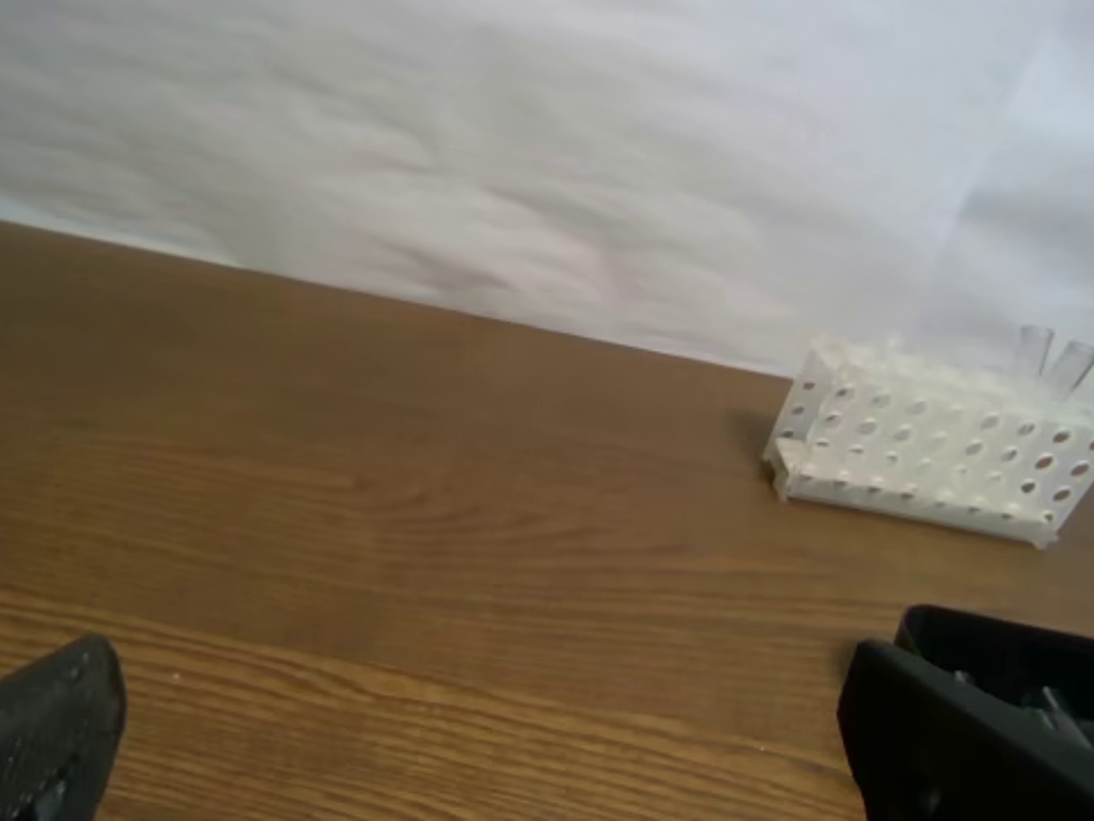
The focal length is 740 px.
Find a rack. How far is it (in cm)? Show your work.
Location: (937, 434)
Edges: (928, 518), (955, 370)
Size in pixels = sqrt((955 - 928)**2 + (518 - 370)**2) = 150 px
Physical size ~ 9.6 cm
Depth = focal length * physical size / size in pixels = 740 * 9.6 / 150 = 47.4 cm
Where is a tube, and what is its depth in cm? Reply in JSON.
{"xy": [1072, 366], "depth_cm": 59.3}
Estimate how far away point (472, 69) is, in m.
0.54
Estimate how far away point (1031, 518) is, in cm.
46.7
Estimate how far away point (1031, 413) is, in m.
0.44
